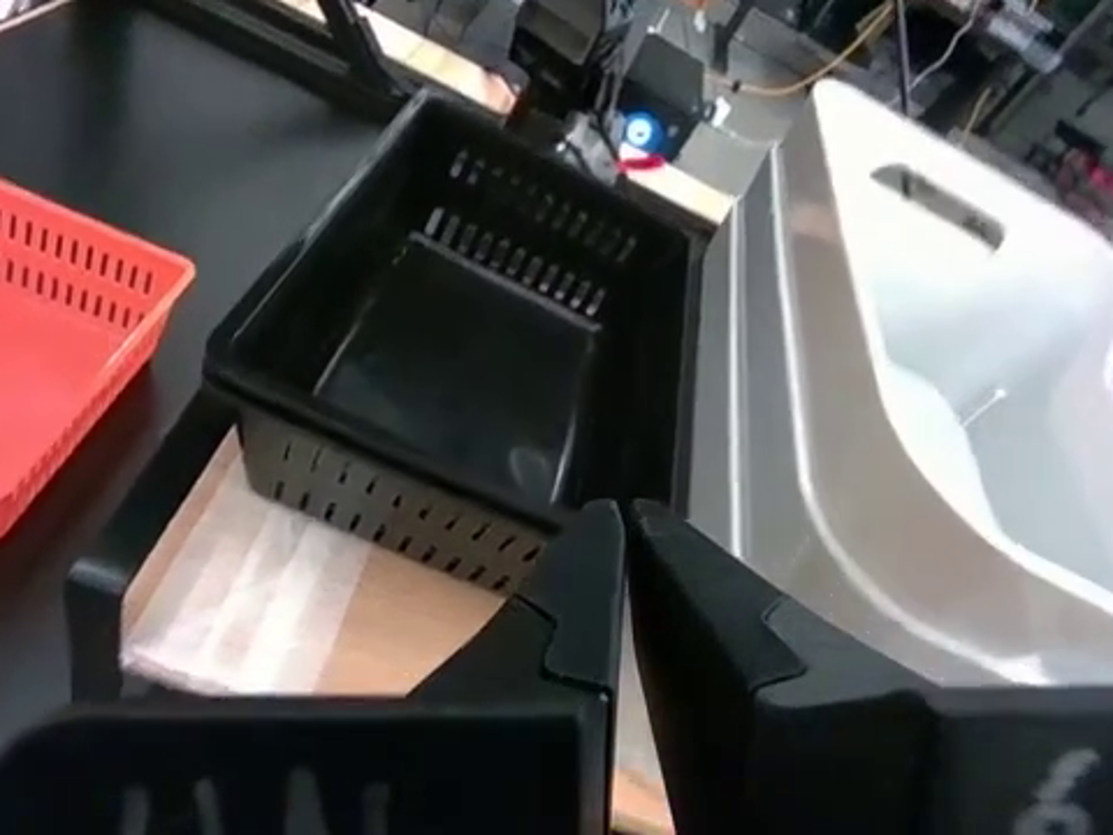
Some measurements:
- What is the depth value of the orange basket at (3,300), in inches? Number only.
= 14.4
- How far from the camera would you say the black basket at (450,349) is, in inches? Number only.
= 10.5
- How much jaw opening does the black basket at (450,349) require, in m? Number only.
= 0.115
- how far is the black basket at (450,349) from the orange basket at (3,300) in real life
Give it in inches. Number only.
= 10.1
